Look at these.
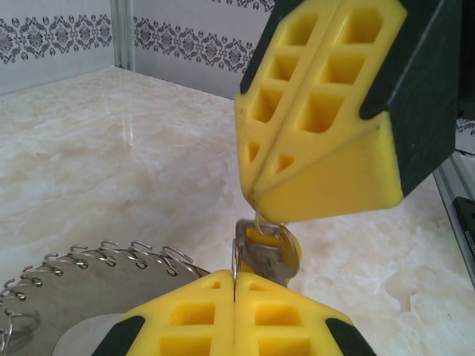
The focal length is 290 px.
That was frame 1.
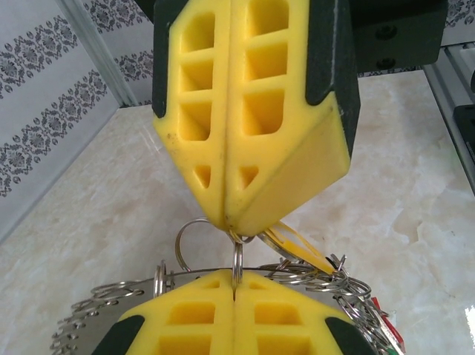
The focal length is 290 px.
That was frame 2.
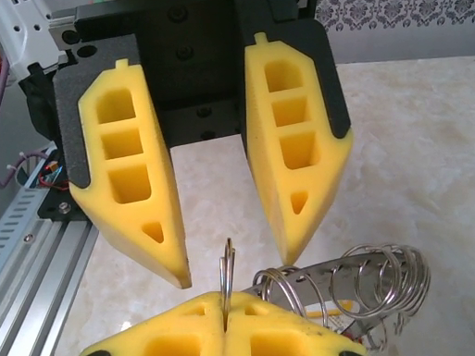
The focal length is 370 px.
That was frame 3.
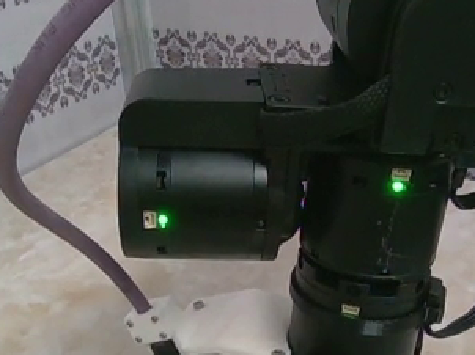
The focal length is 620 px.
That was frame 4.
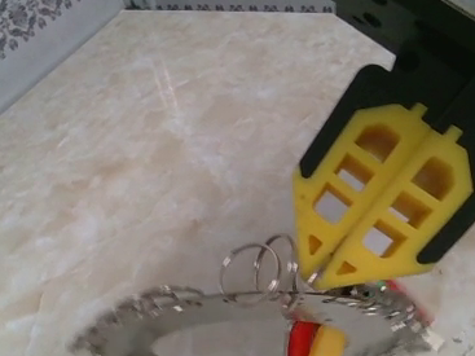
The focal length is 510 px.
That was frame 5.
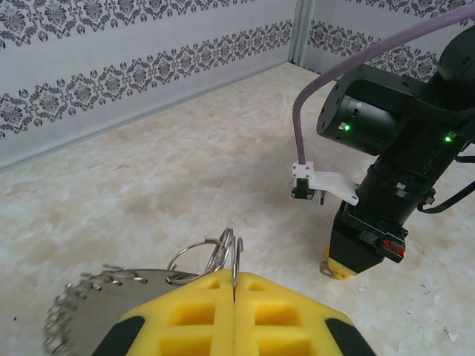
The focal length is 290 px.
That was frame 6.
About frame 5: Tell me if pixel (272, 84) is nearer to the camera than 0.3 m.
No.
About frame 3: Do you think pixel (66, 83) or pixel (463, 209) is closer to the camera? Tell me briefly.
Going with pixel (66, 83).
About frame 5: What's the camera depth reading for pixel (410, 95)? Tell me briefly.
0.142 m or so.
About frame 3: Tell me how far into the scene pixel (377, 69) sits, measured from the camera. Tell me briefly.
Its depth is about 0.628 m.
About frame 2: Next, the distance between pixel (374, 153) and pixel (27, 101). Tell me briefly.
Approximately 0.665 m.
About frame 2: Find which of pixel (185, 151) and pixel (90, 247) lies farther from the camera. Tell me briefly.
The more distant is pixel (90, 247).
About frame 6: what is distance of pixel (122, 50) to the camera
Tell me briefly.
Somewhere near 0.553 m.
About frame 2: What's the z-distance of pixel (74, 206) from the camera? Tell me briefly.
The camera is 0.528 m from pixel (74, 206).
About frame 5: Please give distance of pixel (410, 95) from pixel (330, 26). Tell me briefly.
Around 0.531 m.
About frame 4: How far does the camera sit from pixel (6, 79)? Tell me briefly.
Close to 0.738 m.
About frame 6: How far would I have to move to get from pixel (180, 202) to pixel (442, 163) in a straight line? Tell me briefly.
Straight line: 0.330 m.
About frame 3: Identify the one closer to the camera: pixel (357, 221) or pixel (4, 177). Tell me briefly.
I'd say pixel (357, 221).
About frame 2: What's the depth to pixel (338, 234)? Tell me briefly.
It's about 0.344 m away.
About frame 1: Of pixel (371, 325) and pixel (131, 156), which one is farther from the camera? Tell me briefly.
Pixel (131, 156), it's more distant.
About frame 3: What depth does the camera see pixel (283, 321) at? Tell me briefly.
Close to 0.075 m.
